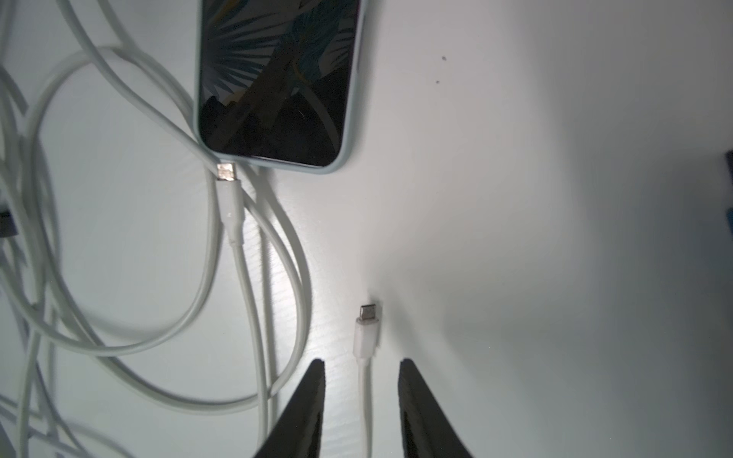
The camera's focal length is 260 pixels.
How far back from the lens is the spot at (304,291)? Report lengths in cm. Approx. 13.2 cm.
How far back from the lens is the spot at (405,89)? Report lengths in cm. Approx. 11.4 cm.
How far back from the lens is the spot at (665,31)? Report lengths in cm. Approx. 10.0 cm.
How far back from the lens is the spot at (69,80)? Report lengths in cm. Approx. 13.5 cm.
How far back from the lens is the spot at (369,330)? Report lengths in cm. Approx. 12.6 cm.
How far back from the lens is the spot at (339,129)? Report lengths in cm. Approx. 11.2 cm.
